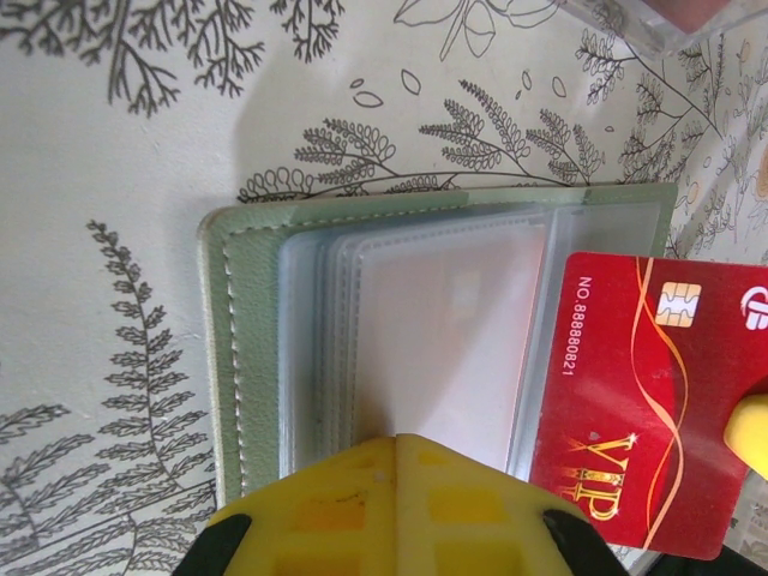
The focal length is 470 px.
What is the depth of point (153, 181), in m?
0.065
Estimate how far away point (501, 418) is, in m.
0.121
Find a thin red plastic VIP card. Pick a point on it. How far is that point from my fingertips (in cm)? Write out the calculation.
Where the fingertips would meet: pixel (397, 459), depth ~ 9.4 cm
Thin red plastic VIP card: pixel (636, 397), depth ~ 11.8 cm
Ahead = object depth - fingertip depth = 11.8 - 9.4 = 2.4 cm
Right of the fingertips ~ 6.1 cm
Down from the fingertips ~ -0.7 cm
Total distance = sqrt(ahead**2 + right**2 + down**2) = sqrt(2.4**2 + 6.1**2 + (-0.7)**2) = 6.6 cm
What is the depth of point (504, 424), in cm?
12.3
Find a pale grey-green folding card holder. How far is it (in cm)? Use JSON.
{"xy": [241, 348], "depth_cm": 7.5}
